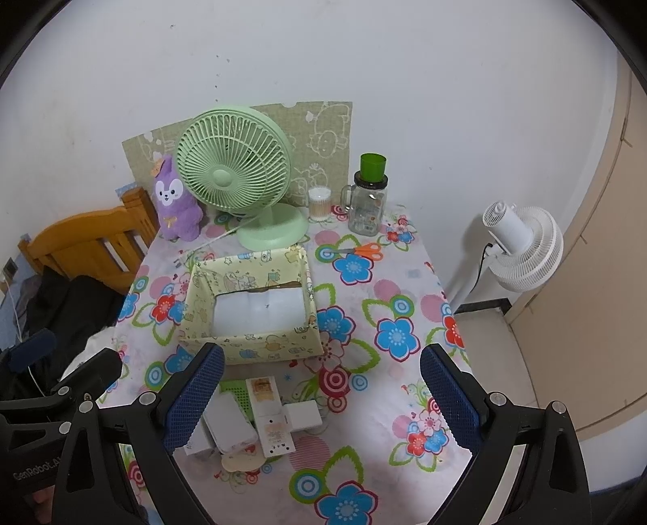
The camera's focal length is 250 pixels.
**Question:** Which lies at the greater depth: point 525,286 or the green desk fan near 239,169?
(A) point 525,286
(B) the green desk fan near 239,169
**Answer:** (A) point 525,286

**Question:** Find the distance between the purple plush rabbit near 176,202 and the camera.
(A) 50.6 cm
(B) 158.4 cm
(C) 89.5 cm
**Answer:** (A) 50.6 cm

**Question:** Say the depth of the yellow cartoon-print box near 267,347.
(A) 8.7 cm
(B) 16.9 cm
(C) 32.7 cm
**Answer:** (C) 32.7 cm

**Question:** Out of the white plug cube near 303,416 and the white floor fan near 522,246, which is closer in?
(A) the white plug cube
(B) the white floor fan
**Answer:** (A) the white plug cube

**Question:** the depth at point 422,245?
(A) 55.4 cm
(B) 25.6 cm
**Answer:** (A) 55.4 cm

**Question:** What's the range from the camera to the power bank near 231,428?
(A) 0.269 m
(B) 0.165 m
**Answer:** (A) 0.269 m

